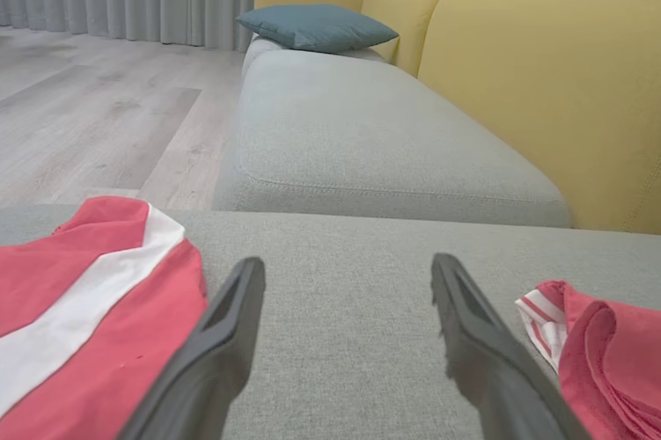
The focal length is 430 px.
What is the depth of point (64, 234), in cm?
29.7
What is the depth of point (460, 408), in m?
0.238
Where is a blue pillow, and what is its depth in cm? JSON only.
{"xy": [307, 26], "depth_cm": 154.0}
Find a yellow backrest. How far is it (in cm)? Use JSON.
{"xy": [659, 86], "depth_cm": 59.4}
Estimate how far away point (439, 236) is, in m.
0.427
